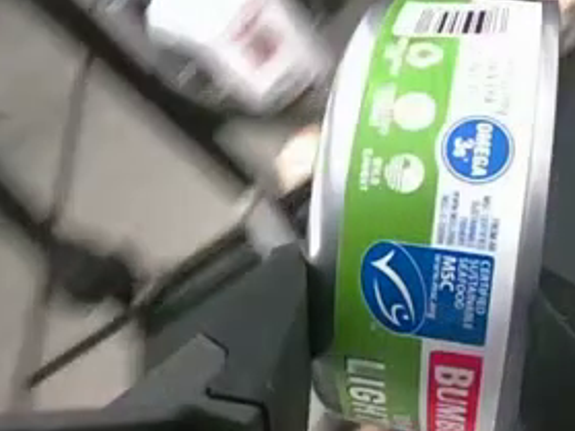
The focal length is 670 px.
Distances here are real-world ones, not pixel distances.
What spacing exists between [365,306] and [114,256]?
33.37 inches

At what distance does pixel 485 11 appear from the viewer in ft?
0.318

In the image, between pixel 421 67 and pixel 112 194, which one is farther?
pixel 112 194

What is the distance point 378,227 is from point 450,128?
0.016m

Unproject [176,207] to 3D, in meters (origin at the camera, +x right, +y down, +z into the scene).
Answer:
(-0.446, -0.039, 2.806)

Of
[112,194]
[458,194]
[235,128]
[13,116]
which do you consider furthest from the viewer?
[13,116]

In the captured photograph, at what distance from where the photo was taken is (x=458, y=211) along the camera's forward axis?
85 mm

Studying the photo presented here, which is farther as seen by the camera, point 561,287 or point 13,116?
point 13,116

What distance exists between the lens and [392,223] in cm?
8.9

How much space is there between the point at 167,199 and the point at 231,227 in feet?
6.452

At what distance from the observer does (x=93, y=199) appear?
328.4 cm

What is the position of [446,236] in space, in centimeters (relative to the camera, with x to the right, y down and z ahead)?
(2.1, 0.3, 8.6)

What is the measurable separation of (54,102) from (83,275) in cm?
377.6

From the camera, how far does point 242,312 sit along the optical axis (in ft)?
0.274

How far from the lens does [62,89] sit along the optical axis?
14.486ft

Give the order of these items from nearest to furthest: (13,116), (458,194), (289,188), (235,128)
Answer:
(458,194)
(235,128)
(289,188)
(13,116)

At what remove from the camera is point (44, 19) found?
63.7 cm

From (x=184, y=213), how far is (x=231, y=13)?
816mm

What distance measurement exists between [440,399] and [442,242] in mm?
25

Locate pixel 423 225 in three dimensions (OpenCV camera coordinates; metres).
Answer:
(0.018, 0.001, 0.087)

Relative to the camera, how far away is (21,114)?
15.000 ft

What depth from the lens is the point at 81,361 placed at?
2.593 metres
